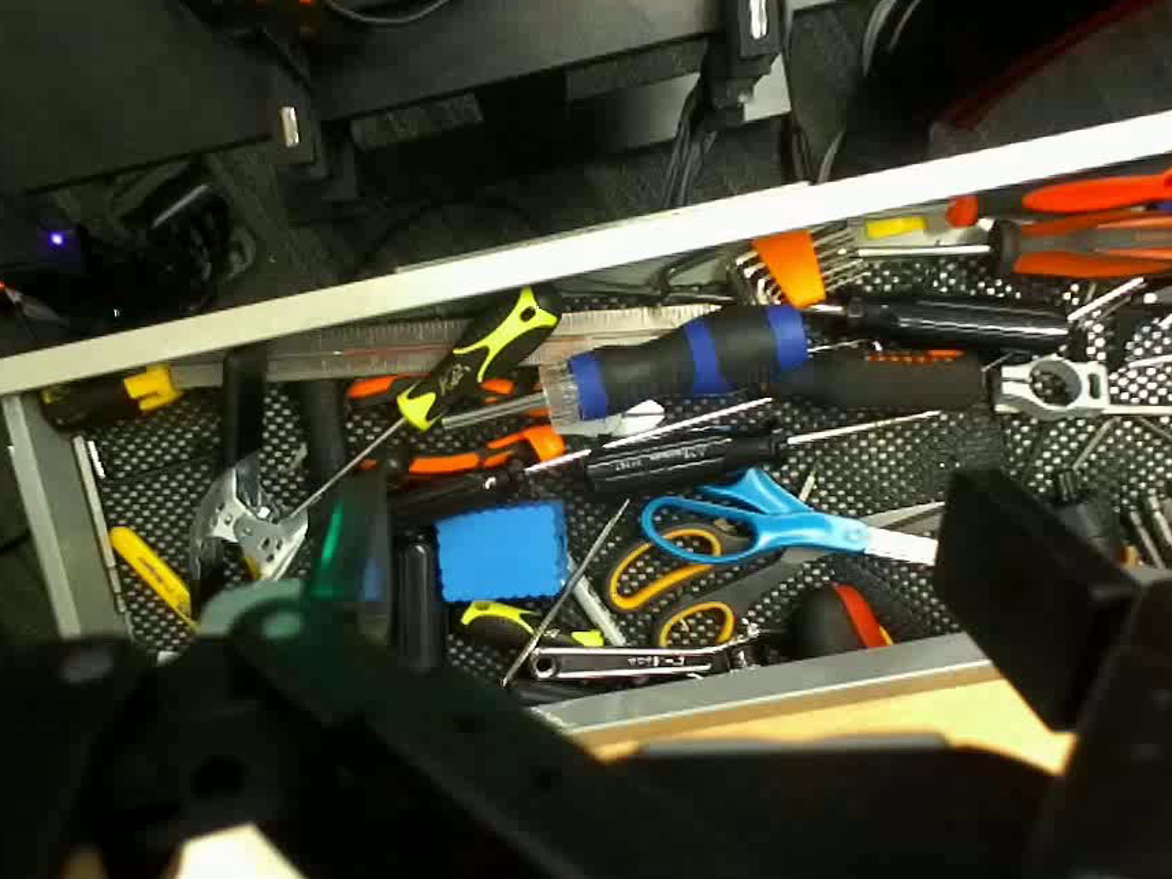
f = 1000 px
How wide do my fingers need to spread to hold the blue block at pixel 502,544?
[a] 13.0 centimetres
[b] 7.2 centimetres
[c] 4.0 centimetres

[b] 7.2 centimetres

Tell me the distance between the screwdriver at pixel 509,328 and the blue block at pixel 502,544.
[a] 39.4 centimetres
[b] 6.7 centimetres
[c] 12.1 centimetres
[d] 21.9 centimetres

[c] 12.1 centimetres

What's the range from the camera to the screwdriver at pixel 509,328?
[a] 53.3 centimetres
[b] 111.6 centimetres

[a] 53.3 centimetres

Let me know the depth of the blue block at pixel 502,544.
[a] 111.9 centimetres
[b] 221.3 centimetres
[c] 56.6 centimetres

[c] 56.6 centimetres

